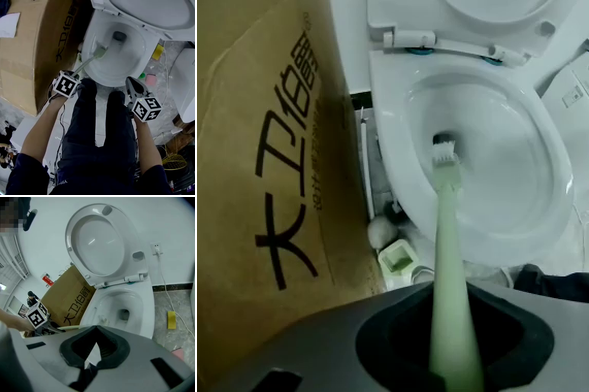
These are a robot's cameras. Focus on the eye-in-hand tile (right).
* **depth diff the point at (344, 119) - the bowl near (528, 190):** 8 in
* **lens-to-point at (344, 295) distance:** 8 in
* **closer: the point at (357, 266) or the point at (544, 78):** The point at (357, 266)
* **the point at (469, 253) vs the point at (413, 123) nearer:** The point at (469, 253)
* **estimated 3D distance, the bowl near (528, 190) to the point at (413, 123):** 11 in
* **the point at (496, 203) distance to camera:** 11 in
